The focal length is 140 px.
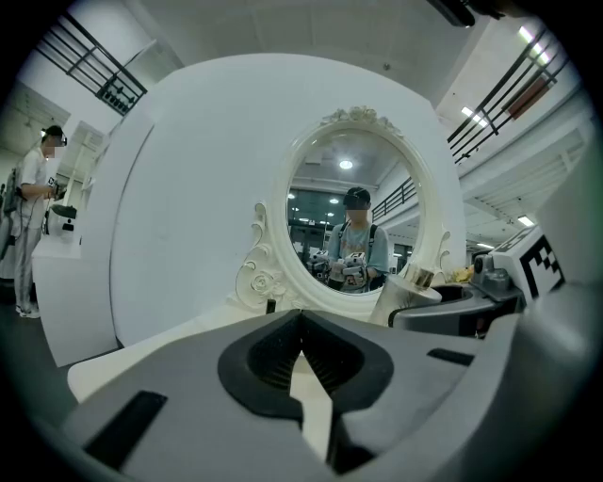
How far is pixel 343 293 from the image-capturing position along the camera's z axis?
0.373m

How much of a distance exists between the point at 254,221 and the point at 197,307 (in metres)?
0.369

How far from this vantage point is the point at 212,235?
436 millimetres

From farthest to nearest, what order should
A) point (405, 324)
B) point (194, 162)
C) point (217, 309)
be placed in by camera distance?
point (194, 162), point (217, 309), point (405, 324)

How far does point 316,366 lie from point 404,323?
8.1cm

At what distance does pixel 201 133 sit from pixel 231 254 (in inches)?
25.42

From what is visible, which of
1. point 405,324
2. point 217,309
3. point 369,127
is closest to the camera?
point 405,324

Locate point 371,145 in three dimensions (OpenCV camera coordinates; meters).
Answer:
(0.261, -0.348, 0.431)

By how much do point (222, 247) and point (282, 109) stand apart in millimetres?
600

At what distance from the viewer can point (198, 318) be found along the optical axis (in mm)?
279

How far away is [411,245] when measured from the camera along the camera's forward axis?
386 mm

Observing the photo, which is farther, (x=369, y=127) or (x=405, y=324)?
(x=369, y=127)

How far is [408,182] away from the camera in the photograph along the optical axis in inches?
16.06

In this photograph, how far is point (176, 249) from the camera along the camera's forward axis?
453mm

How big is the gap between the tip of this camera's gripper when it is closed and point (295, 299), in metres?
0.285

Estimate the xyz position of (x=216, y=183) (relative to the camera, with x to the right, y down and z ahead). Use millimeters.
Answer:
(-308, -212, 460)

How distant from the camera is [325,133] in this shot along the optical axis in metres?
0.426

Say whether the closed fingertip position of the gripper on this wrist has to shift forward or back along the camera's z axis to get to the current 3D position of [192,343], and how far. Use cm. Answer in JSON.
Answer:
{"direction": "back", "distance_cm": 5.7}

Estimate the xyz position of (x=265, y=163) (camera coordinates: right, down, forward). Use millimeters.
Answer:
(-118, -261, 440)

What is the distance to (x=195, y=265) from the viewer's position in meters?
0.433

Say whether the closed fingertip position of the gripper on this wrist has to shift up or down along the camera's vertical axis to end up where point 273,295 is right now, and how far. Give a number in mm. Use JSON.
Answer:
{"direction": "down", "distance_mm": 98}

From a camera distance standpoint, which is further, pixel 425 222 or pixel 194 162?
pixel 194 162

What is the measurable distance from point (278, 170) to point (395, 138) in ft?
1.415

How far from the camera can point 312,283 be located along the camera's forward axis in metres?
0.359

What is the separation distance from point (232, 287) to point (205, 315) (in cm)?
11.5

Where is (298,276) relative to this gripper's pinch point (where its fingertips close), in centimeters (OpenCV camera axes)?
(-1.3, 4.0, 25.4)

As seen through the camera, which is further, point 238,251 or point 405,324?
point 238,251
